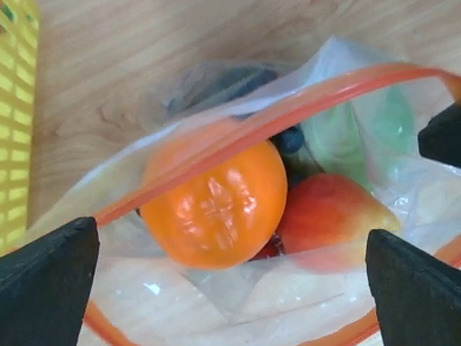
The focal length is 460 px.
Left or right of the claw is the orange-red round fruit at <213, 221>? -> Going by the photo, left.
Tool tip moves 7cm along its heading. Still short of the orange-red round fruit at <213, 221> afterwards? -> nope
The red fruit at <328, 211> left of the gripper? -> nope
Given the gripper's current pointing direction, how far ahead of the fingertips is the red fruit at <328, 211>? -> The red fruit at <328, 211> is 7.4cm ahead.
